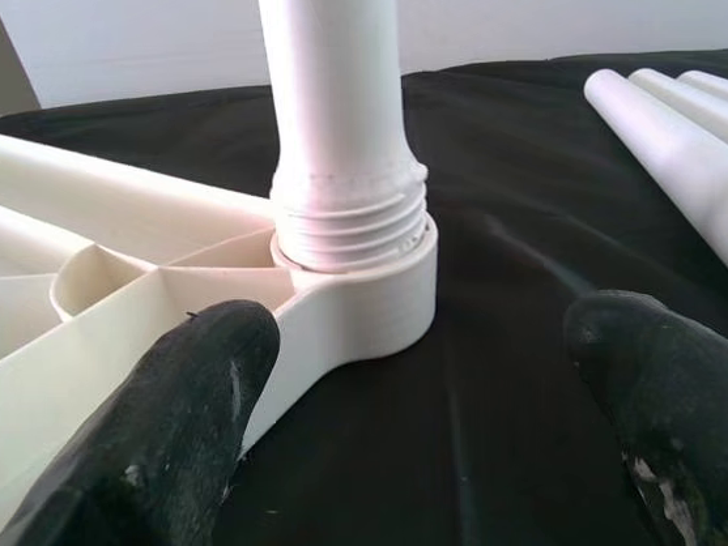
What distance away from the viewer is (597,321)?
0.087 m

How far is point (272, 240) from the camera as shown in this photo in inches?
6.70

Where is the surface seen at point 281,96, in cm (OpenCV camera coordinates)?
(-2.2, -4.7, 14.1)

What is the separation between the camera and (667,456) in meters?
0.066

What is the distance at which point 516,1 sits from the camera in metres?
0.424

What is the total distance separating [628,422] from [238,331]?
0.061 m

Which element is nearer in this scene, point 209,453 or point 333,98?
point 209,453

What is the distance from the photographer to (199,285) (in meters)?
0.161

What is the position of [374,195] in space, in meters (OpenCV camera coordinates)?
(0.003, -0.022, 0.148)

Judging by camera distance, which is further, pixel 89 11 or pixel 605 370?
pixel 89 11

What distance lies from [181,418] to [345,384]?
107 mm

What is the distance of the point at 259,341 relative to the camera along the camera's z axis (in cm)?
9.2

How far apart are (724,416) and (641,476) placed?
0.017 meters

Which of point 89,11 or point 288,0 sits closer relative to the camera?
point 288,0

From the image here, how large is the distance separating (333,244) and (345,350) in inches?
1.52

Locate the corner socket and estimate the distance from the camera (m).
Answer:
(369, 291), 0.159 m

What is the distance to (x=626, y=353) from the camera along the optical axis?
0.078 meters

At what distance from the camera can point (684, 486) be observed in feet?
0.211
